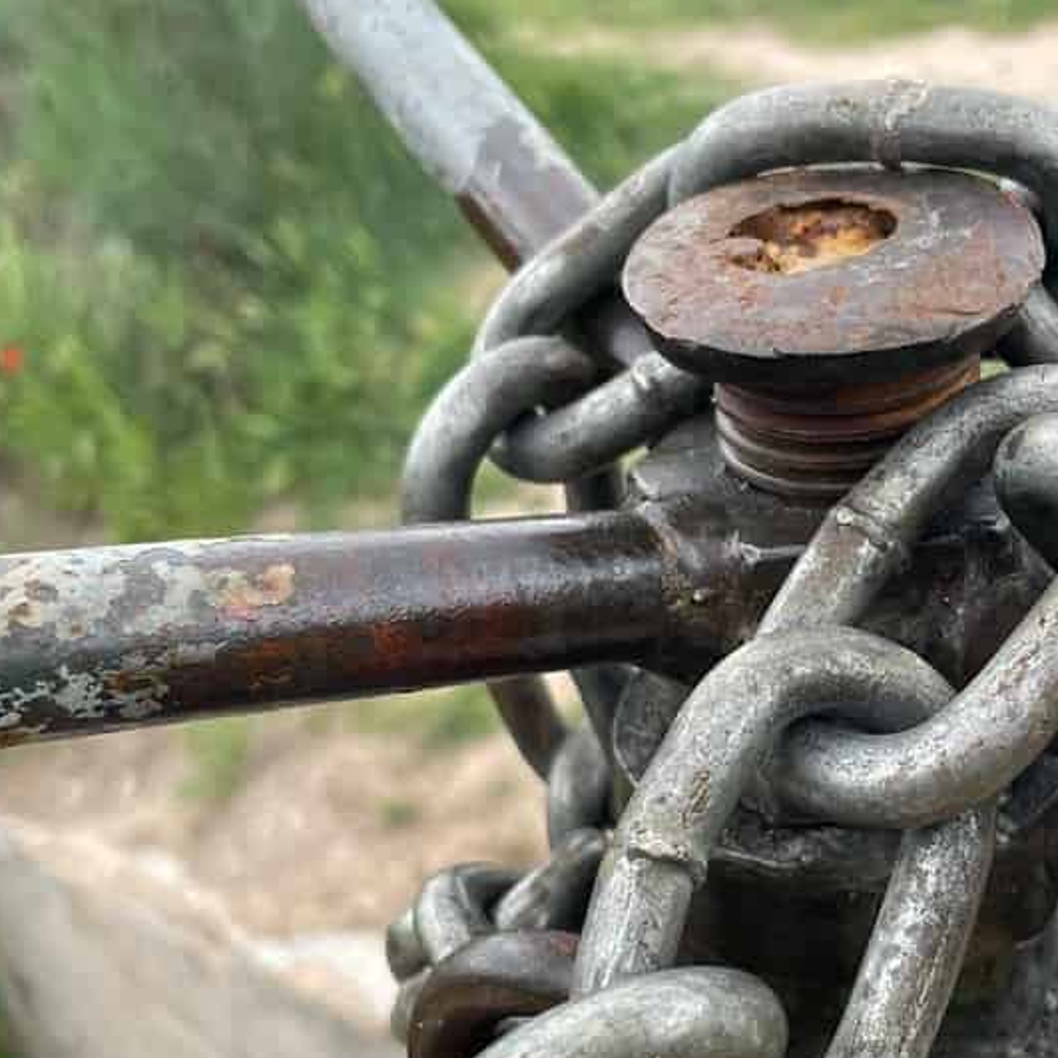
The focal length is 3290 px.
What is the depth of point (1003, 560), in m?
0.314
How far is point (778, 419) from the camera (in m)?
0.316
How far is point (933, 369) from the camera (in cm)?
30.9
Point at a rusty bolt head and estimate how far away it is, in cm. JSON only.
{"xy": [835, 275], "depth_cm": 31.3}
